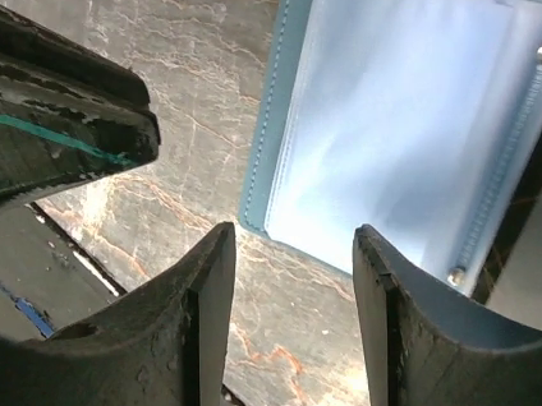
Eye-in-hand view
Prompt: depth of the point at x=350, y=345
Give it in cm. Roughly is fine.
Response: 19

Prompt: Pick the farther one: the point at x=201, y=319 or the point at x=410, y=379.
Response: point at x=201, y=319

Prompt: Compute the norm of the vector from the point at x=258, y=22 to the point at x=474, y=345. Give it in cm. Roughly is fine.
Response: 14

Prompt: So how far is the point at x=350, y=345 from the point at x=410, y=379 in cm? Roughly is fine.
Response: 12

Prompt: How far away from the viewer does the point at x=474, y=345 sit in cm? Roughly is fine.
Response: 6

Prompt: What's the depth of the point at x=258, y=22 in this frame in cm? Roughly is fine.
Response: 17

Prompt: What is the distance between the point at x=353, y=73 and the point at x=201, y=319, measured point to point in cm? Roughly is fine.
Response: 9

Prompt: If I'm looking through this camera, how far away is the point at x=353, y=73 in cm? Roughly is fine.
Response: 15

